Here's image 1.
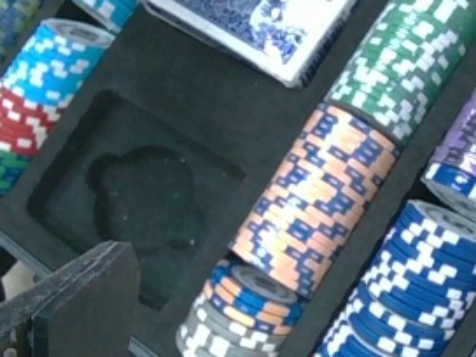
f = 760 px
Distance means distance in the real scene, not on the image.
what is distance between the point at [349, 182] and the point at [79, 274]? 16.9cm
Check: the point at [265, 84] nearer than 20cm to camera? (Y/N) N
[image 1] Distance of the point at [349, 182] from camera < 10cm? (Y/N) N
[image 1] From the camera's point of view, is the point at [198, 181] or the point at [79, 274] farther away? The point at [198, 181]
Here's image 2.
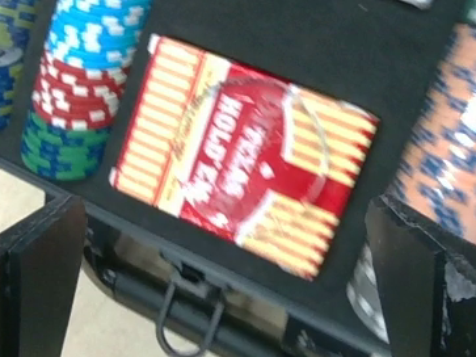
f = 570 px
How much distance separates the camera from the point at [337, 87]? 21.0cm
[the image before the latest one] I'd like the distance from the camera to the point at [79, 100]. 36.6cm
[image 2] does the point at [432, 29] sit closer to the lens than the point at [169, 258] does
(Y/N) Y
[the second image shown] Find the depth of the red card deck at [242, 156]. 21.5cm
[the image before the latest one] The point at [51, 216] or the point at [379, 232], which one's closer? The point at [379, 232]
